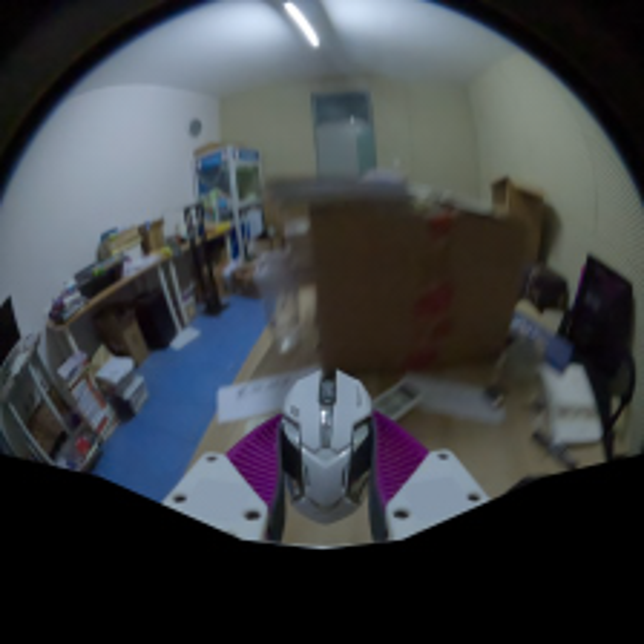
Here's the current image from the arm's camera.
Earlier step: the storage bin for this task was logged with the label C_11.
Estimate the camera's range to pixel (521, 314). Measure in inches.
23
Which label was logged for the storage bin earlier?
The storage bin was logged with the label C_11.
How far from the camera would you say the blue floor mat at (179, 360) is in inches?
71
Pixel (240, 277): how much farther than pixel (498, 332) in inches?
89
Give me the depth of pixel (171, 403). Measure in inches.
54
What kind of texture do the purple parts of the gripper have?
They have a ribbed texture of thin parallel lines.
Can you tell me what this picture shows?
A fisheye view of a cluttered workroom shows a gripper with a white and black computer mouse between its fingers, in front of a large cardboard box on a table.
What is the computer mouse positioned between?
It is between the two purple ribbed fingers of the gripper.
